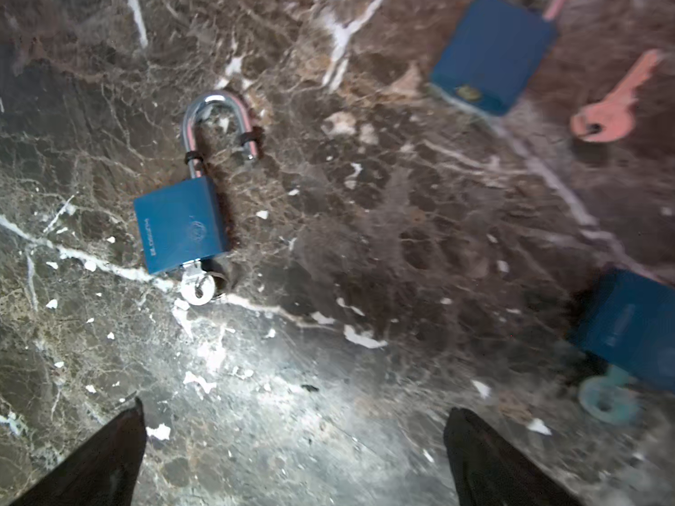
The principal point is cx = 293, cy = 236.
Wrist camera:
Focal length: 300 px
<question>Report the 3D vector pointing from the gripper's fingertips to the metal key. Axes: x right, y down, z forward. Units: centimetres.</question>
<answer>(13.4, -10.3, 3.5)</answer>
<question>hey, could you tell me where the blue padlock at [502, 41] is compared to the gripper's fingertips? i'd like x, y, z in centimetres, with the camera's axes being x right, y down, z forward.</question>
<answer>(9.0, -13.5, 3.4)</answer>
